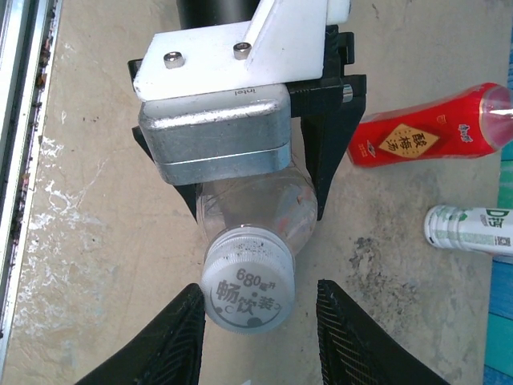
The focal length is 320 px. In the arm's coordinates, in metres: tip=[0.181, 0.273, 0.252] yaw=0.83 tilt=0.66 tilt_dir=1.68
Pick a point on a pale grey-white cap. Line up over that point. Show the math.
Pale grey-white cap: pixel (247, 281)
Spot straight below the gripper: (261, 297)
Error right in the image ≈ -0.004 m
Error up in the image ≈ 0.006 m
Image right, in the arm's axes = (cos(yaw), sin(yaw)) = (cos(0.83), sin(0.83)) = (0.675, 0.738)
Image up, in the arm's axes = (-sin(yaw), cos(yaw)) = (-0.738, 0.675)
Move = error right × image right + error up × image up = -0.004 × (0.675, 0.738) + 0.006 × (-0.738, 0.675) = (-0.007, 0.001) m
New position = tip + move = (0.181, 0.273) + (-0.007, 0.001) = (0.174, 0.274) m
Distance to move = √((-0.007)² + 0.001²) = 0.007 m
Lined up already (within 0.02 m)? 0.007 < 0.02, so yes
